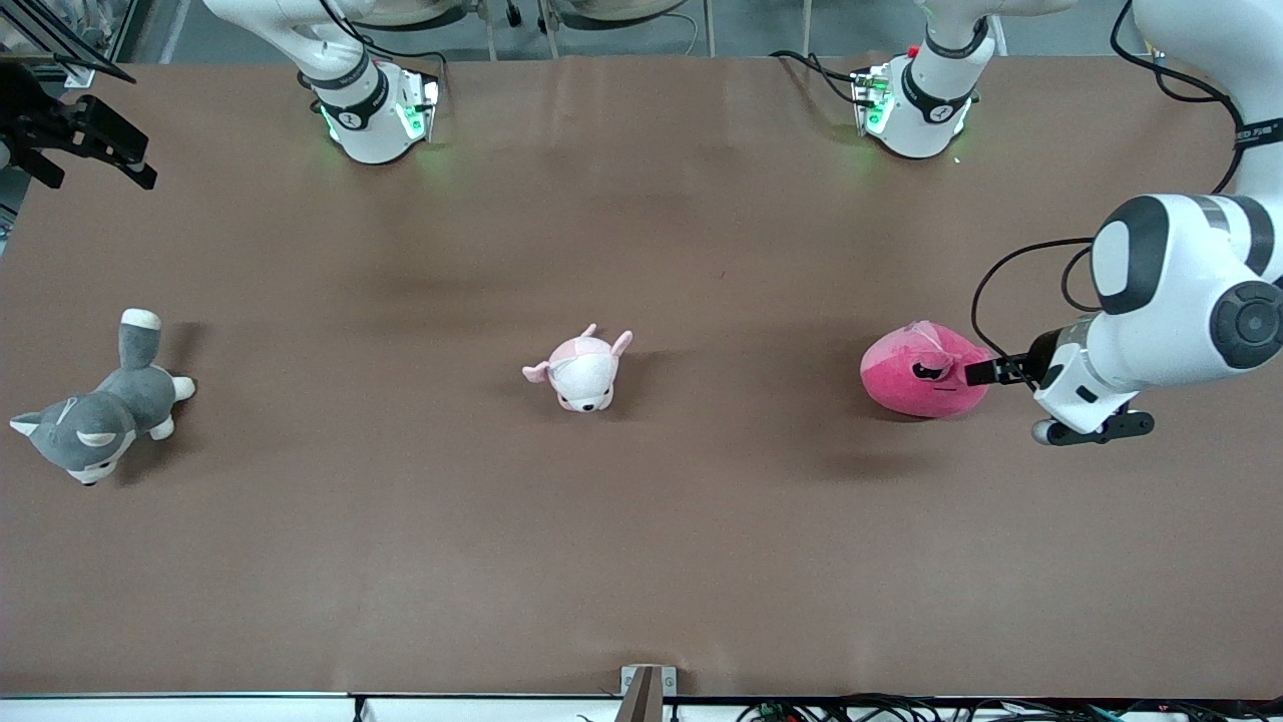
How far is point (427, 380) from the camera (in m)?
1.14
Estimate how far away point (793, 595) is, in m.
1.00
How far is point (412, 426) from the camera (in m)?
1.11
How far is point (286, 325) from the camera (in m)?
1.17
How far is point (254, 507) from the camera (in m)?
1.06
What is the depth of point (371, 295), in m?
1.20
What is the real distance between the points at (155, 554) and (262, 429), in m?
0.24
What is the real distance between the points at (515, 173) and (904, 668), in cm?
107.5
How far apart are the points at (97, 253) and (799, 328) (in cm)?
129.5
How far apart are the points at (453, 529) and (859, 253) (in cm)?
85.0
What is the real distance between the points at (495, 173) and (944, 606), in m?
1.08
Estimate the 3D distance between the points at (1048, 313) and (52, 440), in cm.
158.1
